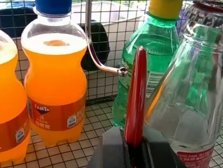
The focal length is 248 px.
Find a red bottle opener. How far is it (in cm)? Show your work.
Position in the image: (135, 94)
Edges: (132, 145), (143, 47)
Size in the image = sqrt((143 - 132)^2 + (145 - 47)^2) = 99 px
Actual size ≈ 3.3 cm
Distance from the camera = focal length * actual size / size in the image = 248 * 3.3 / 99 = 8.3 cm
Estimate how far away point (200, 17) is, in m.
0.120
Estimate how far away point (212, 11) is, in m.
0.118
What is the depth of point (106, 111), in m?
0.359
